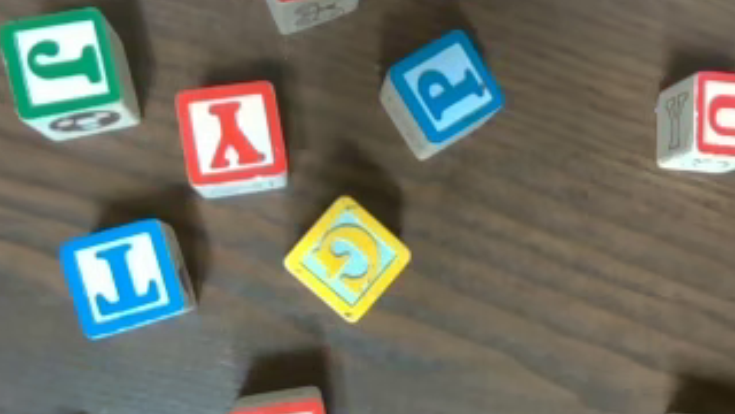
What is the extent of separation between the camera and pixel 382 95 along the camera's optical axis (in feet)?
0.881

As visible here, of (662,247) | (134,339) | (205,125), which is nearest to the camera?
(205,125)

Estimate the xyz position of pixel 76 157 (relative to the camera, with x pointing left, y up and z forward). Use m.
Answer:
(0.097, 0.016, 0.265)

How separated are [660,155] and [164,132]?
183mm

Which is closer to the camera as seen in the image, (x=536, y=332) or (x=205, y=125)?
(x=205, y=125)

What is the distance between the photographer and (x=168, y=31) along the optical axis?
27.3 centimetres

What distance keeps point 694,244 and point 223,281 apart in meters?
0.179

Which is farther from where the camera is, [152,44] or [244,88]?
[152,44]

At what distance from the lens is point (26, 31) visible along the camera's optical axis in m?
0.238

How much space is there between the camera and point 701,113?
10.06 inches

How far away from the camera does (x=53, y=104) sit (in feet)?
0.775

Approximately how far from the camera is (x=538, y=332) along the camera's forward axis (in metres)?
0.273

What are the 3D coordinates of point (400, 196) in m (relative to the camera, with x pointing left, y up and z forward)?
(-0.013, 0.003, 0.273)

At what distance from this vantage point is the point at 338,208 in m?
0.240

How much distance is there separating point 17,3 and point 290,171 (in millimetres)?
106

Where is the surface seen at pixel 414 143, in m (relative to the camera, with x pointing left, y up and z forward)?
(-0.017, 0.022, 0.267)

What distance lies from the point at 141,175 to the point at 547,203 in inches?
5.73

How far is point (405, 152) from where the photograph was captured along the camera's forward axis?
27.5 cm

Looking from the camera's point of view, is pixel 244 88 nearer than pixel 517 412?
Yes

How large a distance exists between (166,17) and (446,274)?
0.437 feet

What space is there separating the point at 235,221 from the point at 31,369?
8.3 cm

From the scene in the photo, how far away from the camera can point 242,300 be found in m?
0.265

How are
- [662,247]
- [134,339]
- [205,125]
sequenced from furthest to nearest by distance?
[662,247]
[134,339]
[205,125]
